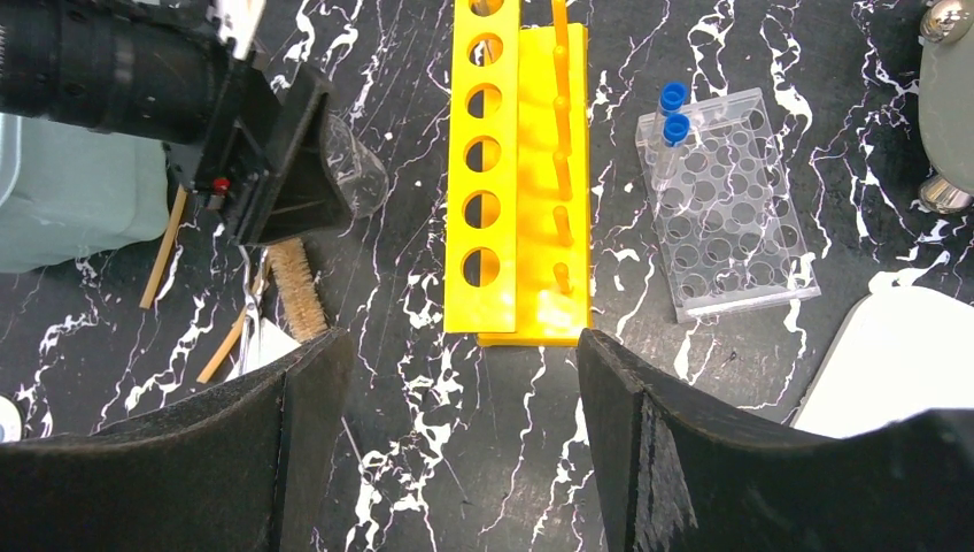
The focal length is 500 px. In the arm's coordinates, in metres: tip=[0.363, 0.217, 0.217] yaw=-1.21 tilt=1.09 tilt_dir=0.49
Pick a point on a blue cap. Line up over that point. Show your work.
Blue cap: at (678, 123)
Going straight down, the gripper lands at: (542, 364)
Error right in the image ~ 0.087 m
Error up in the image ~ 0.122 m
Image right, in the arm's axes = (cos(yaw), sin(yaw)) = (cos(-1.21), sin(-1.21)) = (0.353, -0.936)
Image up, in the arm's axes = (-sin(yaw), cos(yaw)) = (0.936, 0.353)
Move = error right * image right + error up * image up = 0.087 * (0.353, -0.936) + 0.122 * (0.936, 0.353) = (0.145, -0.038) m
New position = tip + move = (0.363, 0.217) + (0.145, -0.038) = (0.508, 0.179) m
Length of the move = sqrt(0.145**2 + (-0.038)**2) = 0.150 m
Lined up before moving (within 0.02 m)? 0.150 >= 0.02, so no
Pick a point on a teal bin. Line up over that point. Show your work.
Teal bin: at (83, 178)
Going straight down, the gripper lands at: (542, 364)
Error right in the image ~ -0.298 m
Error up in the image ~ 0.125 m
Image right, in the arm's axes = (cos(yaw), sin(yaw)) = (cos(-1.21), sin(-1.21)) = (0.353, -0.936)
Image up, in the arm's axes = (-sin(yaw), cos(yaw)) = (0.936, 0.353)
Move = error right * image right + error up * image up = -0.298 * (0.353, -0.936) + 0.125 * (0.936, 0.353) = (0.012, 0.323) m
New position = tip + move = (0.363, 0.217) + (0.012, 0.323) = (0.375, 0.540) m
Length of the move = sqrt(0.012**2 + 0.323**2) = 0.323 m
Lined up before moving (within 0.02 m)? 0.323 >= 0.02, so no
